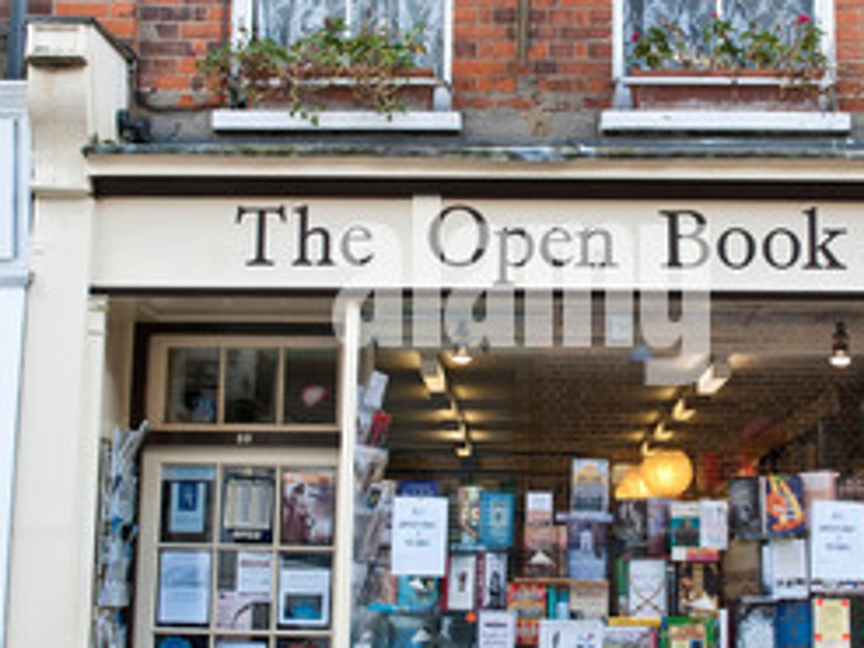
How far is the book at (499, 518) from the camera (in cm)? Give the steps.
Opposite edges: (499, 491), (496, 552)
Physical size ≈ 30.5 cm
Size in pixels = √((499 - 496)² + (552 - 491)²) = 61 px
Focal length ≈ 1410 px
Distance from the camera = focal length · physical size / size in pixels = 1410 · 30.5 / 61 = 705.0 cm
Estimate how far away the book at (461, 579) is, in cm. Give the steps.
Opposite edges: (462, 553), (460, 612)
Physical size ≈ 29.4 cm
Size in pixels = √((462 - 460)² + (612 - 553)²) = 59 px
Distance from the camera = focal length · physical size / size in pixels = 1410 · 29.4 / 59 = 702.6 cm
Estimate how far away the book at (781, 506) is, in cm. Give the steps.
Opposite edges: (782, 475), (782, 537)
Physical size ≈ 31.1 cm
Size in pixels = 537 - 475 = 62 px
Distance from the camera = focal length · physical size / size in pixels = 1410 · 31.1 / 62 = 707.3 cm
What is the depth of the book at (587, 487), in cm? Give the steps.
Opposite edges: (590, 458), (590, 516)
Physical size ≈ 29.6 cm
Size in pixels = 516 - 458 = 58 px
Distance from the camera = focal length · physical size / size in pixels = 1410 · 29.6 / 58 = 719.6 cm
